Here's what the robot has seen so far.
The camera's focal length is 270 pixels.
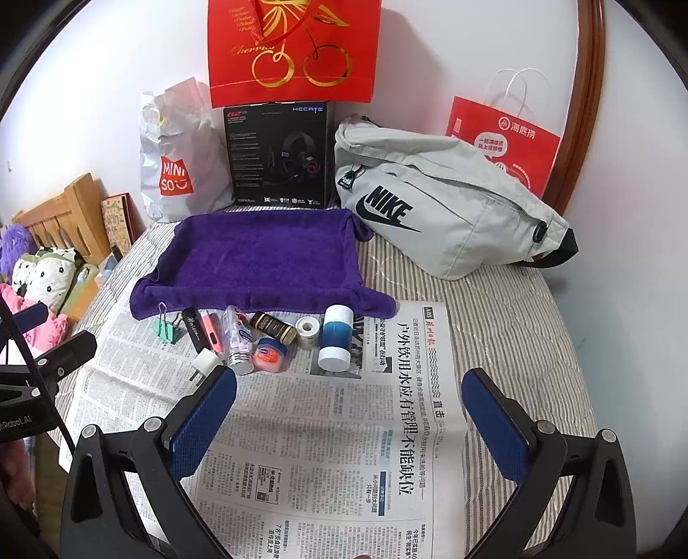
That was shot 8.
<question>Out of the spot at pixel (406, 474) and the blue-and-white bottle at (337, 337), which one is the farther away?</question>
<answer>The blue-and-white bottle at (337, 337).</answer>
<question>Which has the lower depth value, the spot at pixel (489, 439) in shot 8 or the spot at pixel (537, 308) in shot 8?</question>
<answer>The spot at pixel (489, 439) in shot 8.</answer>
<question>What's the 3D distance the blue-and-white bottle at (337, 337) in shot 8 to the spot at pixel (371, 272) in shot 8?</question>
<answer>6.2 in.</answer>
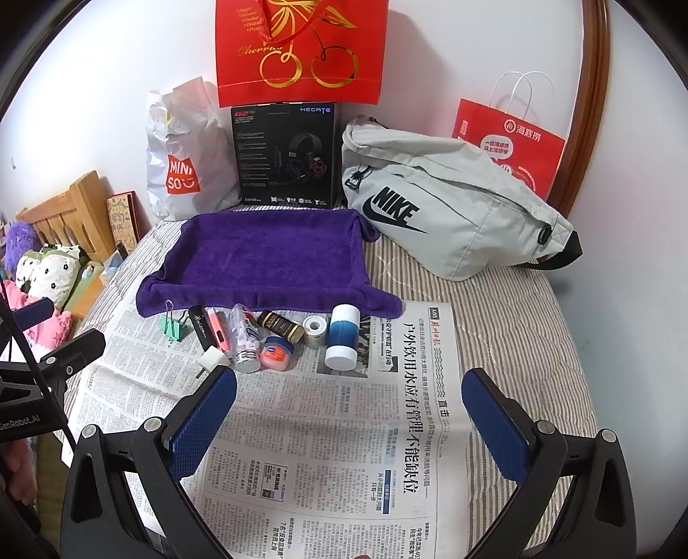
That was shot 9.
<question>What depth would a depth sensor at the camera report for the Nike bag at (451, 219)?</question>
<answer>13.7 in.</answer>
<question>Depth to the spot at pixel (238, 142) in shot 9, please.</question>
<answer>17.4 in.</answer>
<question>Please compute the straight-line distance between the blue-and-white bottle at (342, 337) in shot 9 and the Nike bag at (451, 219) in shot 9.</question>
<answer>8.8 in.</answer>
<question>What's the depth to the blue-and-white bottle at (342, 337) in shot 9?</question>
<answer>11.7 in.</answer>
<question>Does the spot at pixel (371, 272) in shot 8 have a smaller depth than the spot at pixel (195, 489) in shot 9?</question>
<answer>Nope.</answer>
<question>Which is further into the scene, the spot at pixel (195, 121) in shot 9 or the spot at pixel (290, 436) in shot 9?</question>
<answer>The spot at pixel (195, 121) in shot 9.</answer>
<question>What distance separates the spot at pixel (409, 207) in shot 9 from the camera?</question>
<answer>15.6 in.</answer>
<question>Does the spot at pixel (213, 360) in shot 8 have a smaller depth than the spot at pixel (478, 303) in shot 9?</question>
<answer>Yep.</answer>
